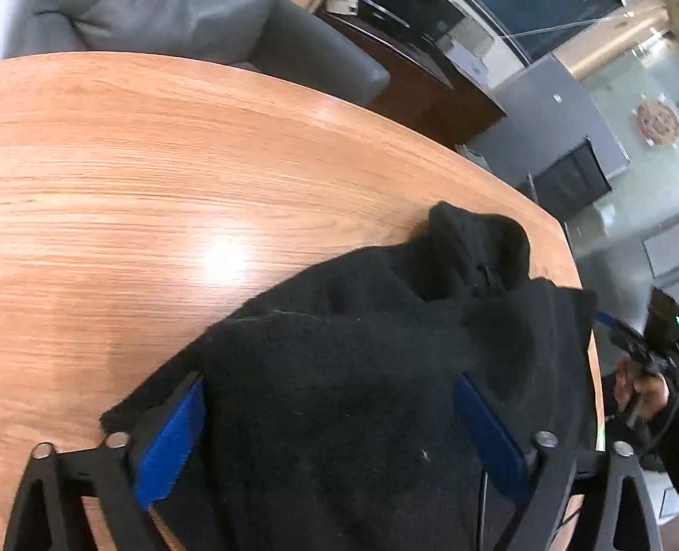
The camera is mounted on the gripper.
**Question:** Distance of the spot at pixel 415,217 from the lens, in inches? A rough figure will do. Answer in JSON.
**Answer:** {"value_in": 11}

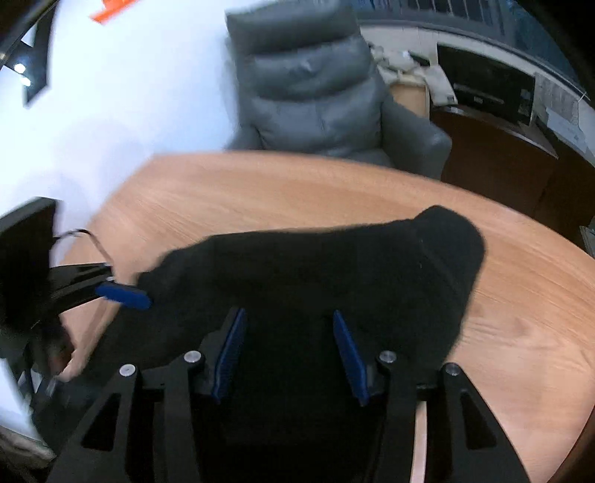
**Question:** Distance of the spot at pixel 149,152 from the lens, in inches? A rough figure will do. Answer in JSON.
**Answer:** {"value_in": 26}

